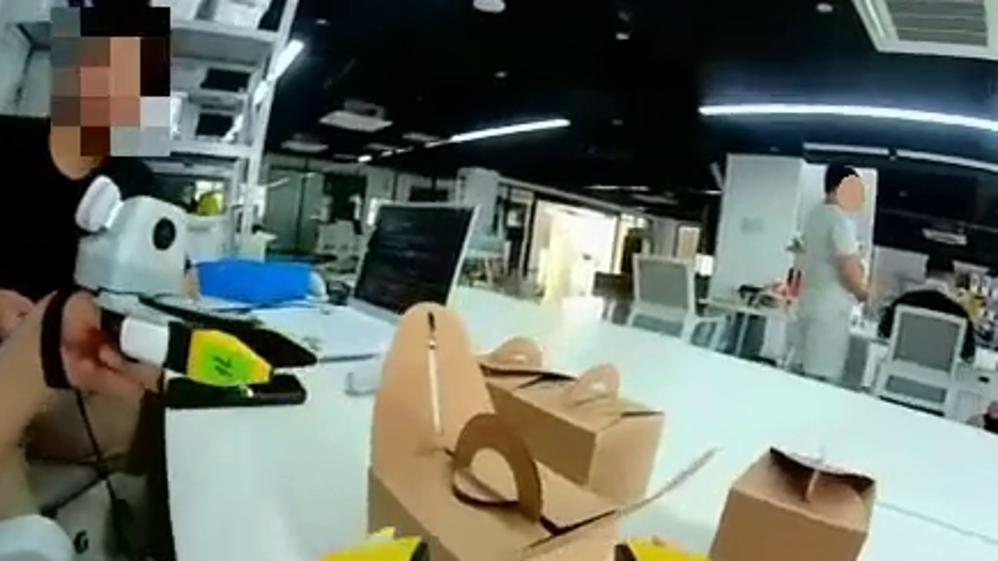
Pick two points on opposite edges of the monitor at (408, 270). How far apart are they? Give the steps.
Real span ≈ 22.3 cm
Edges: (395, 317), (427, 206)
Span in the image = √((427 − 395)² + (317 − 206)²) = 116 px
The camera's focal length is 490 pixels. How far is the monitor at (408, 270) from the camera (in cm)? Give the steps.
Depth = focal length × real span / span in the image = 490 × 22.3 / 116 = 94.2 cm
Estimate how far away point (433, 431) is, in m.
0.269
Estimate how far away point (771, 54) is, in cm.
269.7
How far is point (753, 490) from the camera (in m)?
0.258
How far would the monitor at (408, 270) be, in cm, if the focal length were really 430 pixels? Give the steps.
Depth = focal length × real span / span in the image = 430 × 22.3 / 116 = 82.7 cm
